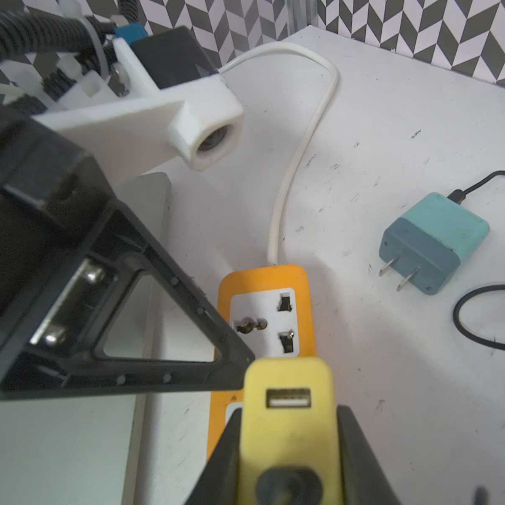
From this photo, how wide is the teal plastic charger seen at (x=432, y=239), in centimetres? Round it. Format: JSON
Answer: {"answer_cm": 5}
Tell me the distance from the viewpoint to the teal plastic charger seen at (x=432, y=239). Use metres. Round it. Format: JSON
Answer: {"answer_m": 0.16}
